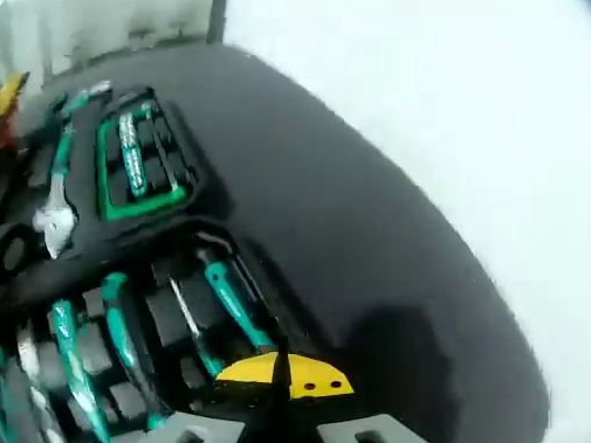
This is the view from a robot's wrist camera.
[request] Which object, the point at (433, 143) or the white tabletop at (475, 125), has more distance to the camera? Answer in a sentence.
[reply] The point at (433, 143) is further.
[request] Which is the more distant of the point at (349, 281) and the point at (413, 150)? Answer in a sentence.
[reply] The point at (413, 150) is further.
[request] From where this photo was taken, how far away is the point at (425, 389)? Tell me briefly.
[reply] Roughly 13.0 centimeters from the viewpoint.
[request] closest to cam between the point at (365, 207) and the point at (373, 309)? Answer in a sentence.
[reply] The point at (373, 309) is nearer.
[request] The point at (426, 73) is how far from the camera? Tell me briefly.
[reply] Estimated at 23.4 centimeters.
